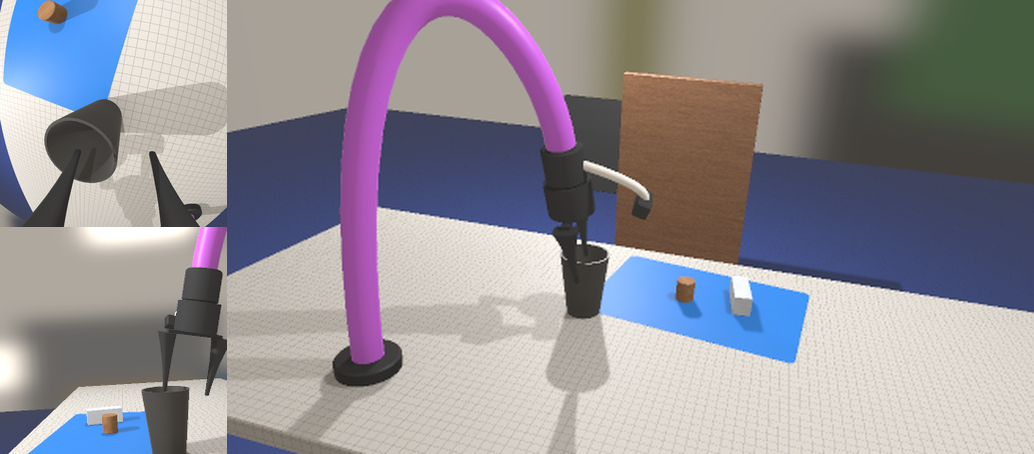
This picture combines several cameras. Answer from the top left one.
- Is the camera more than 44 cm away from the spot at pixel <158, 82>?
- No.
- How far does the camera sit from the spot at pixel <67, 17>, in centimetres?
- 19.2 cm.
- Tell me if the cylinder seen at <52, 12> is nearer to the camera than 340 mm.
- Yes.
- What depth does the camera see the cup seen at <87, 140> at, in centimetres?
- 21.4 cm.
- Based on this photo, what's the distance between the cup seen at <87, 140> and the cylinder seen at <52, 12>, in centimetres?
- 20.1 cm.
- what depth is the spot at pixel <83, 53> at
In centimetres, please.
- 21.0 cm.
